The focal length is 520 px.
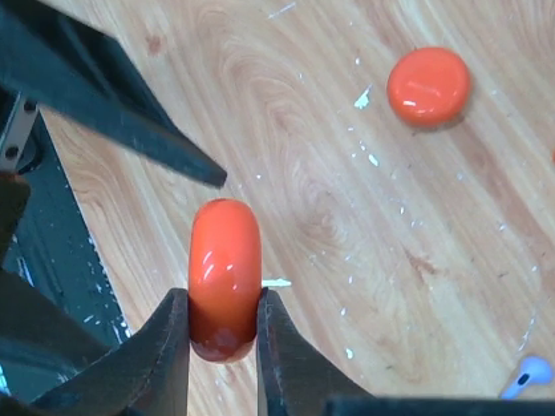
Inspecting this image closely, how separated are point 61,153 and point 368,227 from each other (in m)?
0.256

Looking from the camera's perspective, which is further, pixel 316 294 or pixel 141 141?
pixel 316 294

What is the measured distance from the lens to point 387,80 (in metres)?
0.351

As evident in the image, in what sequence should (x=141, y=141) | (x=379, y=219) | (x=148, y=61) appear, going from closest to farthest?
(x=141, y=141)
(x=379, y=219)
(x=148, y=61)

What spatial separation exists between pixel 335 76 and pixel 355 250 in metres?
0.121

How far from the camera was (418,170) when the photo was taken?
33.5 centimetres

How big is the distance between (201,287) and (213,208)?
2.4 centimetres

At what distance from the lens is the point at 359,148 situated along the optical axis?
348mm

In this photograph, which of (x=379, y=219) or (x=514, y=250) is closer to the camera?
(x=514, y=250)

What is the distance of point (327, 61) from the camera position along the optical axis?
0.366 meters

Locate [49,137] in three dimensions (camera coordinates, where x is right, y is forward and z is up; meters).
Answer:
(-0.190, 0.423, 0.059)

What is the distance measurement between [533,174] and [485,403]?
315mm

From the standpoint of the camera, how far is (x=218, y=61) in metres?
0.390

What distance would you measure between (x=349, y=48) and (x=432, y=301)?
0.178 metres

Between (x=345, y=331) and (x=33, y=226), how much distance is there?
0.868ft

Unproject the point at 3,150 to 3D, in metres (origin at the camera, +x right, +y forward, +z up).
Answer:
(-0.106, 0.195, 0.022)

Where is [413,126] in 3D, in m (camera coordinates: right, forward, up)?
(0.087, 0.340, 0.052)

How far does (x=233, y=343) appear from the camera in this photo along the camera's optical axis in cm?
13.6

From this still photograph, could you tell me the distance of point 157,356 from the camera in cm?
9.4

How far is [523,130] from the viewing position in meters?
0.322

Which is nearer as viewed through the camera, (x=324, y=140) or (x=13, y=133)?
(x=13, y=133)

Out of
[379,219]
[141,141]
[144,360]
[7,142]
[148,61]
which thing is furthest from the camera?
[148,61]

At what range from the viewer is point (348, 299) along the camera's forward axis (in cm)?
33.2
